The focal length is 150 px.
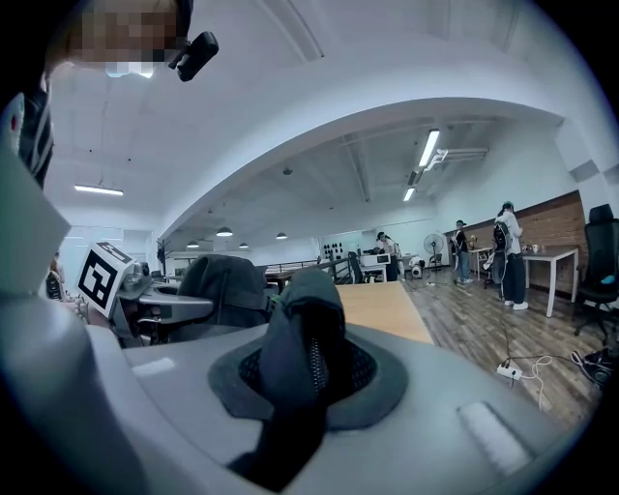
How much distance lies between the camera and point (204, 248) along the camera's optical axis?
5.919 m

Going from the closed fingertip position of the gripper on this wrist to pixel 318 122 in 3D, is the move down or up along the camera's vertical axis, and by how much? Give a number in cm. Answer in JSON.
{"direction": "up", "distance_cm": 116.2}

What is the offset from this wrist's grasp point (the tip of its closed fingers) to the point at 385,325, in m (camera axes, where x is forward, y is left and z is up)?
(0.518, -0.383, -0.338)

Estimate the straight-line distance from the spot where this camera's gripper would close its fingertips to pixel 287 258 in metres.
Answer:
6.334

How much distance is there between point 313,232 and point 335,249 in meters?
1.226

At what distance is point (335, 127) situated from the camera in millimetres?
1071

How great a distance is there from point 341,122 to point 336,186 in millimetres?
4181

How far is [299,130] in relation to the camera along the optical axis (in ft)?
3.813

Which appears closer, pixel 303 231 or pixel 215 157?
pixel 215 157

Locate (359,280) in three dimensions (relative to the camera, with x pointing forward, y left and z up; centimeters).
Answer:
(300.9, -107.5, -74.3)

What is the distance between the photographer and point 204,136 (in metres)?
1.874

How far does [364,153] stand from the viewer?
312.7cm

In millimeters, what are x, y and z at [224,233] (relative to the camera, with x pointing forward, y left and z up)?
(4456, 2806, 429)

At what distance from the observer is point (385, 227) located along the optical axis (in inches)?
234.81

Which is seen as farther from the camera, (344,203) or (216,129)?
(344,203)

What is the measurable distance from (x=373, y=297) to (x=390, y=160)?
4.160 m

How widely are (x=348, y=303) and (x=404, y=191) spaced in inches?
258.06

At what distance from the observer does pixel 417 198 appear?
17.895 ft

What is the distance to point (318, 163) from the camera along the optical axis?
3624 mm

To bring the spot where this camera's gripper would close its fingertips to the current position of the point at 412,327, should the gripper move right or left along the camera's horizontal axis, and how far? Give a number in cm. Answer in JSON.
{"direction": "right", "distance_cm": 47.9}

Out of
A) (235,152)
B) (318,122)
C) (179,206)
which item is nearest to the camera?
(318,122)

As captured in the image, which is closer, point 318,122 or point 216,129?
point 318,122

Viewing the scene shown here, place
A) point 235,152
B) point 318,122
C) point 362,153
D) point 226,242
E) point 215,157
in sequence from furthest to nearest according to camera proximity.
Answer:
1. point 226,242
2. point 362,153
3. point 215,157
4. point 235,152
5. point 318,122

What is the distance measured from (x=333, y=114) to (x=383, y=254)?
10.322 feet

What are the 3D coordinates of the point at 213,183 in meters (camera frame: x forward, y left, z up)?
(1.775, 1.373, 0.905)

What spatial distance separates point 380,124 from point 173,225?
430.9cm

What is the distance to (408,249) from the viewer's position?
5668 mm
